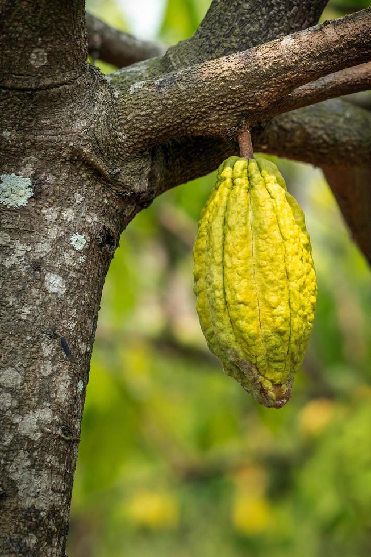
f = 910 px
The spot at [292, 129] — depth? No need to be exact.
80 cm.
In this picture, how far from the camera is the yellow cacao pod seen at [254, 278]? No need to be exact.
63 cm.
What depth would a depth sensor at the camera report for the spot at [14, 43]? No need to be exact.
60 cm.
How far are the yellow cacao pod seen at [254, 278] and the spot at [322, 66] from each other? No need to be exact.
15 cm.
